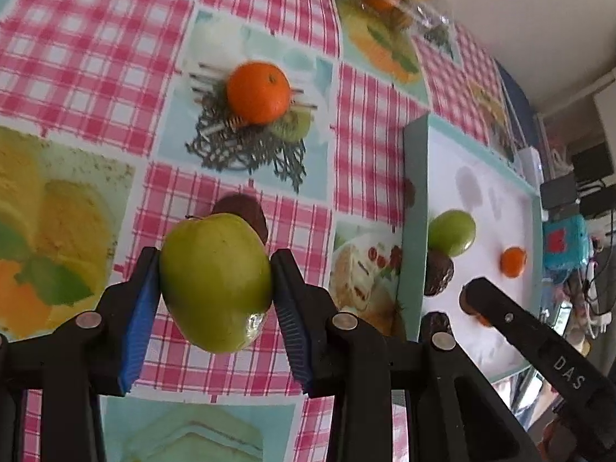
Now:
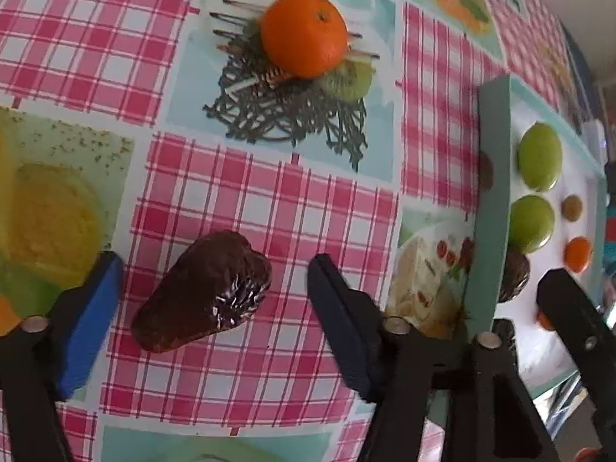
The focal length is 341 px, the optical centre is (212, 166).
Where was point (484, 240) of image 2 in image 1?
[410, 248]
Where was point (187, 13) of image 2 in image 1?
[172, 73]
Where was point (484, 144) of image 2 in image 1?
[407, 172]
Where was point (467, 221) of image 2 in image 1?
[395, 232]
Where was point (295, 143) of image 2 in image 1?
[251, 171]
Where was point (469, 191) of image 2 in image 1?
[395, 209]
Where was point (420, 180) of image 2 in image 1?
[350, 200]
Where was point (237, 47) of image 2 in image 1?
[208, 101]
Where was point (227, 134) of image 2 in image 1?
[202, 164]
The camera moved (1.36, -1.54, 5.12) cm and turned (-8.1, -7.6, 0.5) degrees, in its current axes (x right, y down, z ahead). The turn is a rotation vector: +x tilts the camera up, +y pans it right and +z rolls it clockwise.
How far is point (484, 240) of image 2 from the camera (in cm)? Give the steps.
In image 1: (410, 248)
Lens distortion: too large to triangulate
Depth: about 14.9 cm
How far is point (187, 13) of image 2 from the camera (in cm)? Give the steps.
In image 1: (172, 73)
Lens distortion: too large to triangulate
Depth: about 14.7 cm
